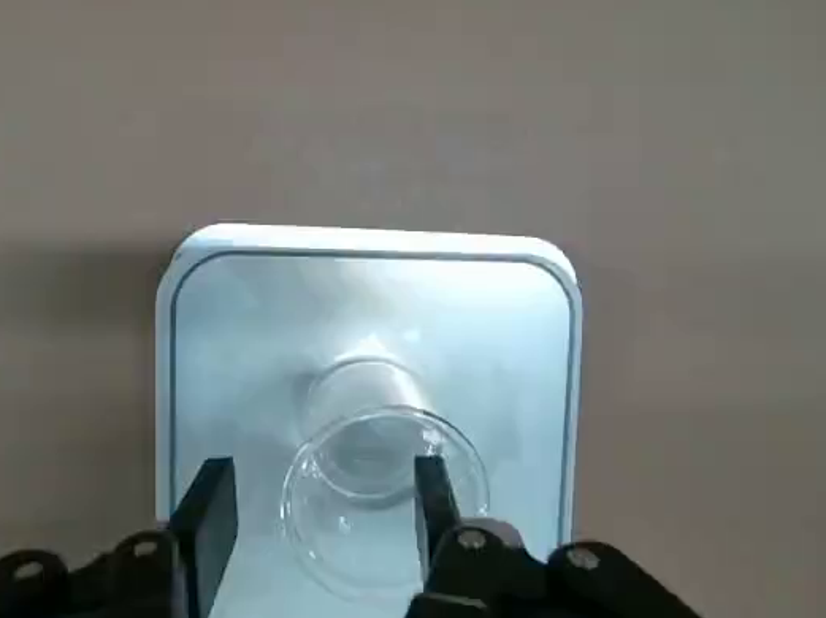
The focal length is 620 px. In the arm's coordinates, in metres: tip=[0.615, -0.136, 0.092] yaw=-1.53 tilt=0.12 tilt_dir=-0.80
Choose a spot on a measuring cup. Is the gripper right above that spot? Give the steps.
Measuring cup: at (384, 503)
Going straight down, the gripper lands at: (324, 426)
Error right in the picture ≈ 0.020 m
Error up in the picture ≈ -0.027 m
Picture right, in the arm's axes = (cos(yaw), sin(yaw)) = (cos(-1.53), sin(-1.53)) = (0.041, -0.999)
Picture up, in the arm's axes = (-sin(yaw), cos(yaw)) = (0.999, 0.041)
Move = error right × picture right + error up × picture up = 0.020 × (0.041, -0.999) + (-0.027) × (0.999, 0.041) = (-0.026, -0.021) m
Target = tip + move = (0.615, -0.136) + (-0.026, -0.021) = (0.589, -0.157) m
Length of the move = √((-0.026)² + (-0.021)²) = 0.033 m
Lined up (within 0.02 m)? 0.033 ≥ 0.02, so no
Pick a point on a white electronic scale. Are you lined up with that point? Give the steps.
White electronic scale: at (225, 311)
Going straight down, the gripper lands at: (324, 426)
Error right in the picture ≈ -0.031 m
Error up in the picture ≈ 0.038 m
Picture right, in the arm's axes = (cos(yaw), sin(yaw)) = (cos(-1.53), sin(-1.53)) = (0.041, -0.999)
Picture up, in the arm's axes = (-sin(yaw), cos(yaw)) = (0.999, 0.041)
Move = error right × picture right + error up × picture up = -0.031 × (0.041, -0.999) + 0.038 × (0.999, 0.041) = (0.037, 0.033) m
Target = tip + move = (0.615, -0.136) + (0.037, 0.033) = (0.652, -0.103) m
Length of the move = √(0.037² + 0.033²) = 0.050 m
Lined up (within 0.02 m)? 0.050 ≥ 0.02, so no
